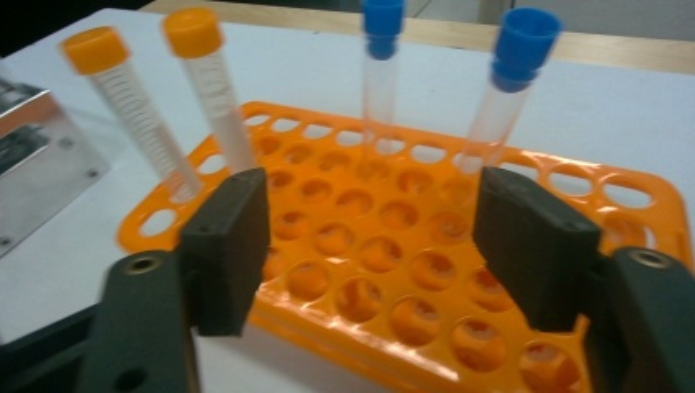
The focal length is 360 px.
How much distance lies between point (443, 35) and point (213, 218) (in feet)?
1.349

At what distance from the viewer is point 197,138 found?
305mm

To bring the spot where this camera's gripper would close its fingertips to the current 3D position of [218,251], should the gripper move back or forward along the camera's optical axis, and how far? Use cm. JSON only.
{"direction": "back", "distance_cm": 4.3}

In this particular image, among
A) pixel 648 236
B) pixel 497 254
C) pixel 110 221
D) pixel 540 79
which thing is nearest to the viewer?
pixel 497 254

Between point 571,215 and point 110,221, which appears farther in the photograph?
point 110,221

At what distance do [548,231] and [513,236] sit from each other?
12mm

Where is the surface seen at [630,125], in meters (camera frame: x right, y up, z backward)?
(0.199, 0.050, -0.248)

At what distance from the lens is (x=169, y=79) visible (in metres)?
0.382

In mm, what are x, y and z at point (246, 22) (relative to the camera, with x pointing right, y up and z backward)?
(-144, 251, -511)

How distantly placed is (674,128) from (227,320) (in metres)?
0.307

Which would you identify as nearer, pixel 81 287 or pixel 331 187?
pixel 331 187

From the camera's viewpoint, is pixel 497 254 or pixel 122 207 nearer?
pixel 497 254

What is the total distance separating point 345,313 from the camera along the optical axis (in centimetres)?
13.5

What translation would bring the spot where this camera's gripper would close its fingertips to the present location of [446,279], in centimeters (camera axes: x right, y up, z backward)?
(3.0, -2.6, -2.7)

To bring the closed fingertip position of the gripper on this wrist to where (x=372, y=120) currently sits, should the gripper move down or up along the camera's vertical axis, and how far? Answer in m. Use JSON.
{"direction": "up", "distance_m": 0.042}

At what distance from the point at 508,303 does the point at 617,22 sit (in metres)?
1.622

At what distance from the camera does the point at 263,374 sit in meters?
0.171

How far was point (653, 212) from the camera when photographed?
0.147 m

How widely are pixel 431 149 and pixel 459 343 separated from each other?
4.72 inches

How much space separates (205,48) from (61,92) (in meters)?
0.372

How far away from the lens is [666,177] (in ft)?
0.704

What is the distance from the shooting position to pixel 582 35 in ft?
1.232

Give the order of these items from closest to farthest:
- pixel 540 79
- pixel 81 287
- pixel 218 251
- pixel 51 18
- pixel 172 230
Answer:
pixel 218 251
pixel 172 230
pixel 81 287
pixel 540 79
pixel 51 18

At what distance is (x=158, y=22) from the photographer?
0.497m

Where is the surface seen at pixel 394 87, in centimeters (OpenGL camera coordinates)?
(2.0, 4.7, -15.4)

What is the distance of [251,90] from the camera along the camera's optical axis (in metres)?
0.344

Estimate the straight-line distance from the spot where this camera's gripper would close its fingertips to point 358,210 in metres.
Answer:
0.057
